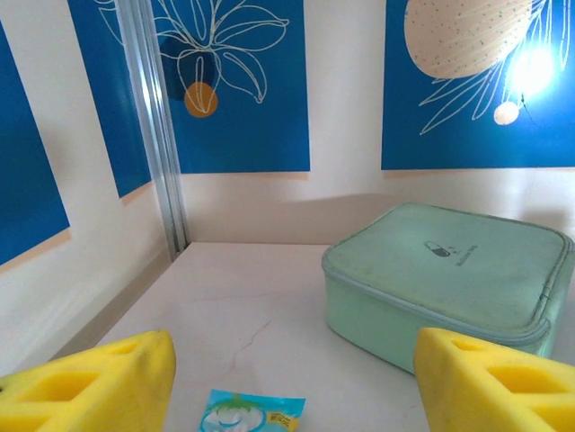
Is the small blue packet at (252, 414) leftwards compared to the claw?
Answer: yes
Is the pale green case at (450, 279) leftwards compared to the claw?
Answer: no
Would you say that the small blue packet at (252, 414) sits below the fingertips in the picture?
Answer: Yes.
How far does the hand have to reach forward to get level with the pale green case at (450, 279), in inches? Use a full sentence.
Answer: Depth-wise, along the approach, the pale green case at (450, 279) lies in front of the fingers by 9.0 inches.
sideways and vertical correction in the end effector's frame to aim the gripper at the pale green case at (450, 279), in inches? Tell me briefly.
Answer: Shift 6.5 inches right and 5.7 inches down.
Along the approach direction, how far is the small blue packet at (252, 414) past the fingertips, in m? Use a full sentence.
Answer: Ignoring sideways offset, the small blue packet at (252, 414) is ahead of the fingertips along the approach axis by 0.135 metres.
